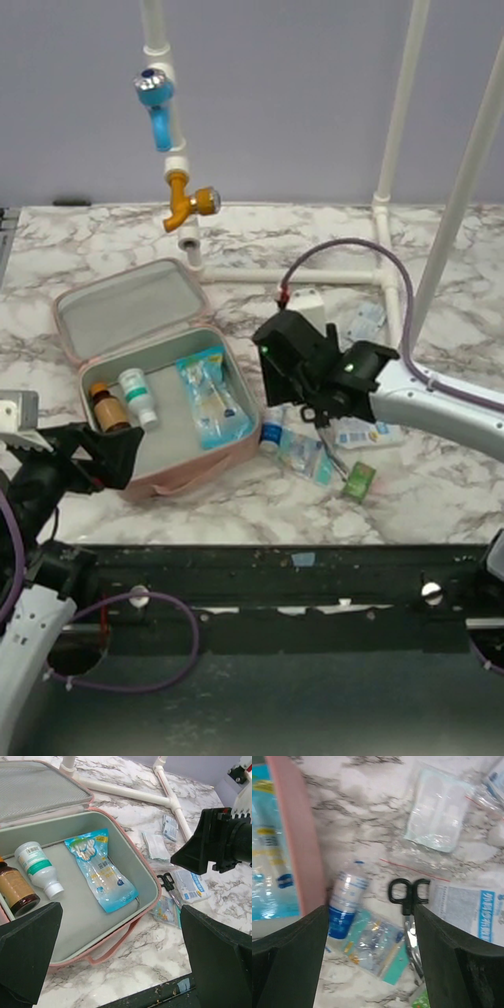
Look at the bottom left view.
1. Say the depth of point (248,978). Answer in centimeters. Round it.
6
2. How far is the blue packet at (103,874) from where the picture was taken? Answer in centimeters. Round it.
42
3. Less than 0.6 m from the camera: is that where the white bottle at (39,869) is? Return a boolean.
True
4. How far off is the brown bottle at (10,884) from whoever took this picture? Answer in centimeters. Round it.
30
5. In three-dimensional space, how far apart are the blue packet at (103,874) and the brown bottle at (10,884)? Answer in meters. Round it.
0.17
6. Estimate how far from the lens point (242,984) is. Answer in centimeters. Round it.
7
